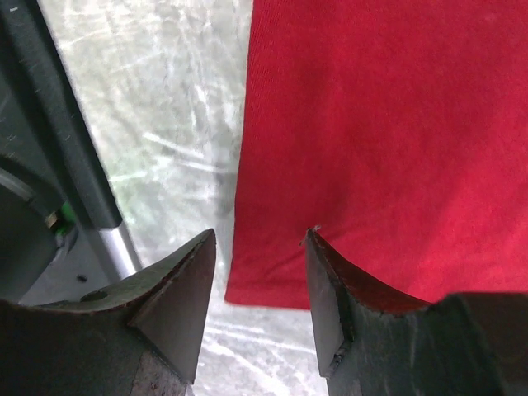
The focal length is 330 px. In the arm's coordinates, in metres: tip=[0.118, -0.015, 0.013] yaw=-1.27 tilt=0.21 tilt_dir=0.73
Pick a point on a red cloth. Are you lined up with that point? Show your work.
Red cloth: pixel (385, 132)
Going straight down, the gripper lands at: (260, 229)
Error right in the image: about 0.047 m
Error up in the image: about 0.053 m
Image right, in the arm's axes = (cos(yaw), sin(yaw)) = (cos(-1.27), sin(-1.27)) = (0.296, -0.955)
Image up, in the arm's axes = (-sin(yaw), cos(yaw)) = (0.955, 0.296)
Move = error right * image right + error up * image up = 0.047 * (0.296, -0.955) + 0.053 * (0.955, 0.296) = (0.065, -0.029) m
New position = tip + move = (0.118, -0.015) + (0.065, -0.029) = (0.183, -0.044) m
Distance to move = sqrt(0.065^2 + (-0.029)^2) = 0.071 m
Lined up (within 0.02 m)? 0.071 >= 0.02, so no
